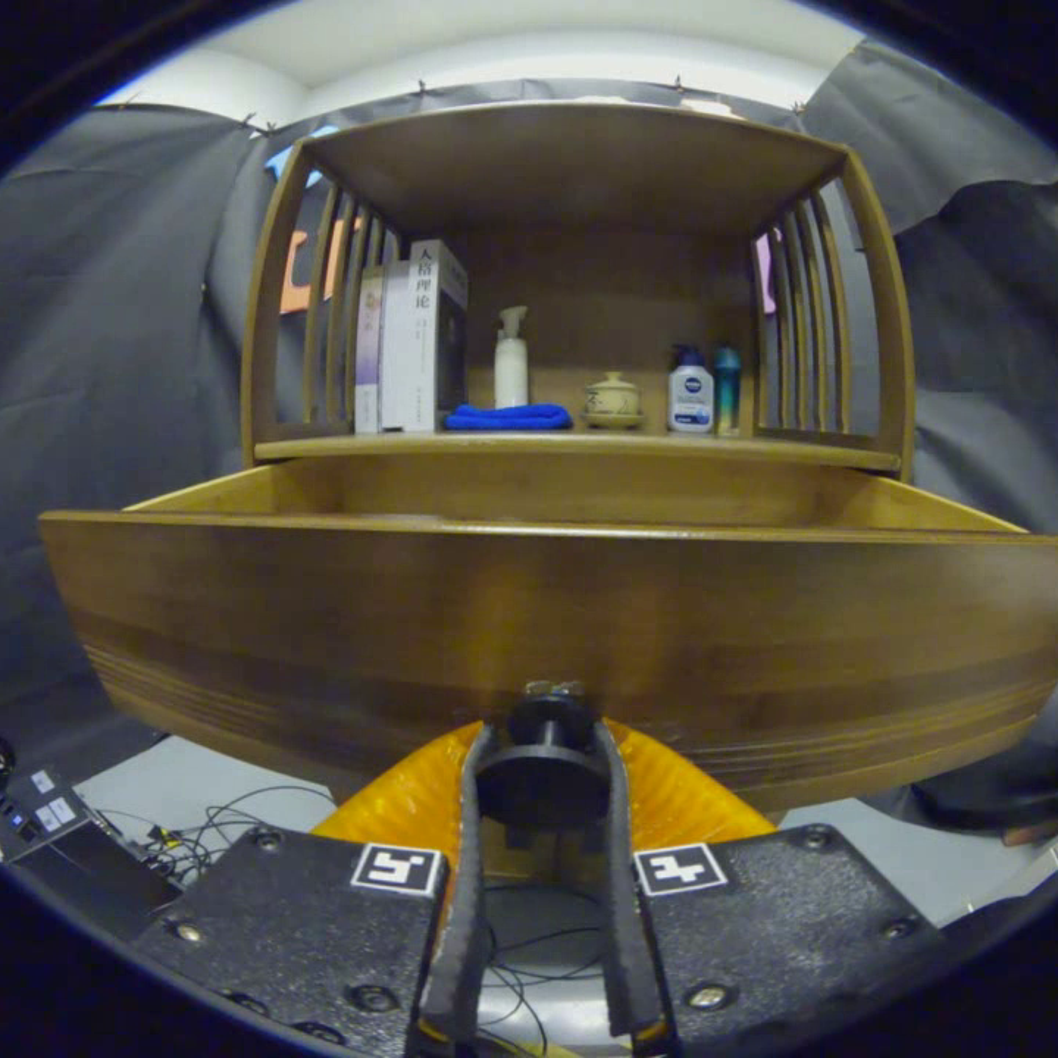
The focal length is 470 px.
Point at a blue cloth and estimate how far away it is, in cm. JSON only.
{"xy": [534, 416], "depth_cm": 51.8}
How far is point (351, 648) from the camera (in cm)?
14.8
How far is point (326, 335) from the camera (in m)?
0.45
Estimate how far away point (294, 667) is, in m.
0.15
